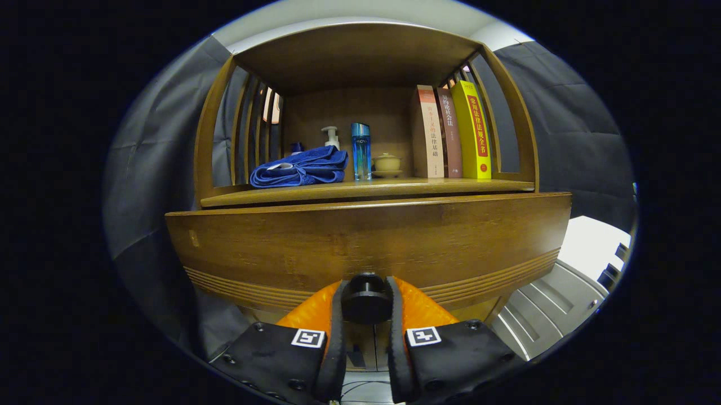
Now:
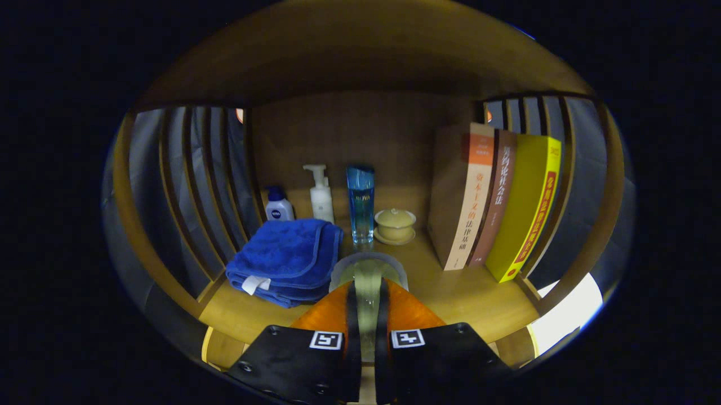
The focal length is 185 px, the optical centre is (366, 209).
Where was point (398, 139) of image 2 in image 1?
[384, 113]
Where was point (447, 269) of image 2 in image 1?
[430, 176]
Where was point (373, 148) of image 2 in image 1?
[368, 119]
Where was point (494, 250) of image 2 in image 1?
[463, 159]
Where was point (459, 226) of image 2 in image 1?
[427, 138]
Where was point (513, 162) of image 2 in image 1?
[451, 102]
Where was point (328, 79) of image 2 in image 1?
[339, 77]
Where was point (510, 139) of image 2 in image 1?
[446, 92]
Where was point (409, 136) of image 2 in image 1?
[391, 111]
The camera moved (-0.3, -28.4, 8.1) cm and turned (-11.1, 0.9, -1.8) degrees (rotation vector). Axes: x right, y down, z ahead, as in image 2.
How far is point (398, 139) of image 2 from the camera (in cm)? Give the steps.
Same point in image 1: (384, 113)
Lens distortion: too large to triangulate
Depth by eye ≈ 37.2 cm
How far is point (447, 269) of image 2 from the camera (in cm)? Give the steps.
Same point in image 1: (430, 176)
Lens distortion: too large to triangulate
Depth by eye ≈ 30.0 cm
